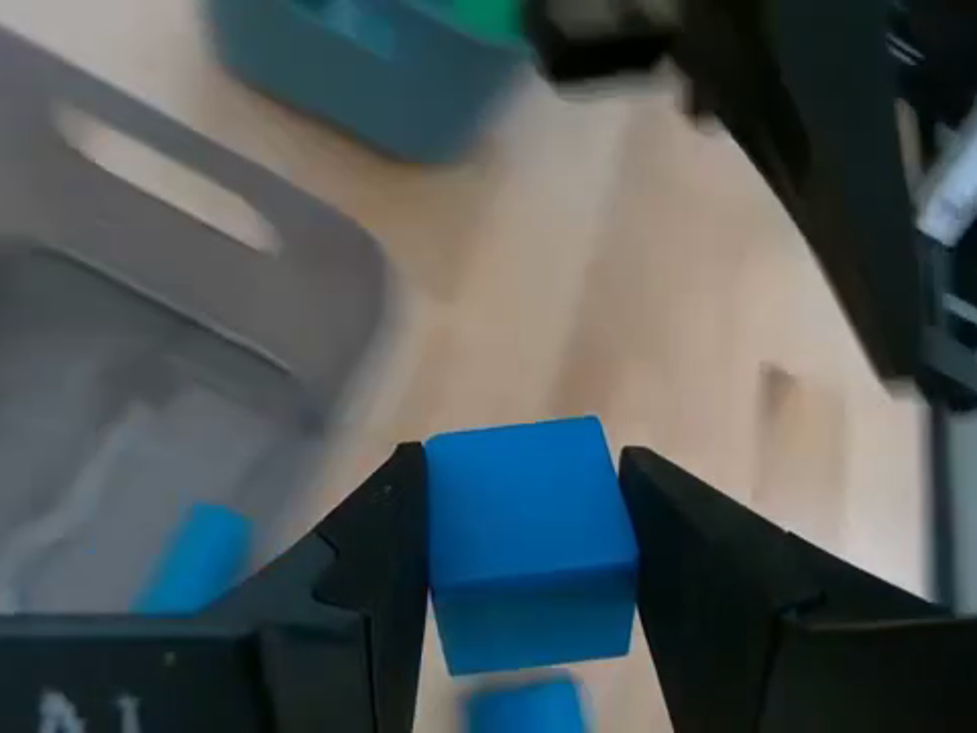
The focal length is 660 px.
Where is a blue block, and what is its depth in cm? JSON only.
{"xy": [532, 536], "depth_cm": 9.2}
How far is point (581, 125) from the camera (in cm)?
31.7
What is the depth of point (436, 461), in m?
0.101
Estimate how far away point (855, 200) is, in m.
0.105
